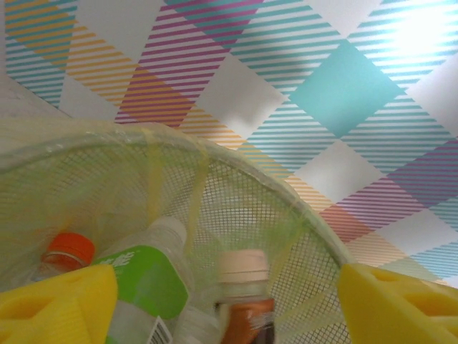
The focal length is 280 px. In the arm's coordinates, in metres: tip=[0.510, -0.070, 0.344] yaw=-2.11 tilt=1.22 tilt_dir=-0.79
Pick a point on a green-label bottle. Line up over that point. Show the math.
Green-label bottle: at (136, 287)
Going straight down, the gripper lands at: (155, 316)
Gap right in the image ≈ -0.011 m
Gap up in the image ≈ 0.012 m
Image right, in the arm's axes = (cos(yaw), sin(yaw)) = (cos(-2.11), sin(-2.11)) = (-0.513, -0.858)
Image up, in the arm's axes = (-sin(yaw), cos(yaw)) = (0.858, -0.513)
Move = gap right × image right + gap up × image up = -0.011 × (-0.513, -0.858) + 0.012 × (0.858, -0.513) = (0.016, 0.003) m
Target = tip + move = (0.510, -0.070) + (0.016, 0.003) = (0.526, -0.067) m
Distance to move = √(0.016² + 0.003²) = 0.016 m
Lined up to begin with (within 0.02 m)? 0.016 < 0.02, so yes
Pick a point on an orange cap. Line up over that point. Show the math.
Orange cap: at (70, 249)
Going straight down, the gripper lands at: (155, 316)
Gap right in the image ≈ -0.041 m
Gap up in the image ≈ 0.050 m
Image right, in the arm's axes = (cos(yaw), sin(yaw)) = (cos(-2.11), sin(-2.11)) = (-0.513, -0.858)
Image up, in the arm's axes = (-sin(yaw), cos(yaw)) = (0.858, -0.513)
Move = gap right × image right + gap up × image up = -0.041 × (-0.513, -0.858) + 0.050 × (0.858, -0.513) = (0.064, 0.010) m
Target = tip + move = (0.510, -0.070) + (0.064, 0.010) = (0.574, -0.060) m
Distance to move = √(0.064² + 0.010²) = 0.065 m
Lined up to begin with (within 0.02 m)? 0.065 ≥ 0.02, so no
